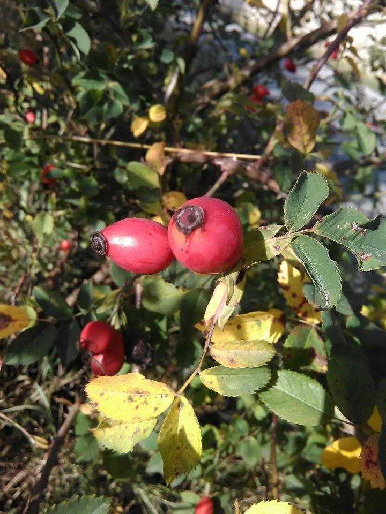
Width of the leaf stem @ 201,357 please.
Answer:
My estimate is 0.001 m.
Width of the yellowing leaf with spots @ 130,397 please.
Answer:
My estimate is 0.012 m.
Width of the ripe red fruit @ 135,244 please.
Answer:
My estimate is 0.013 m.
How much distance separates the camera from the yellowing leaf with spots @ 130,397?
Answer:
Approximately 0.118 m.
What's the real length of the yellowing leaf with spots @ 130,397, longest dimension?
Answer:
About 0.022 m.
Measure the straight-line distance from the leaf stem @ 201,357 to the yellowing leaf with spots @ 130,397.
Answer:
Straight line: 0.021 m.
Range to the pair of rose hips @ 182,239?
Answer:
Approximately 0.104 m.
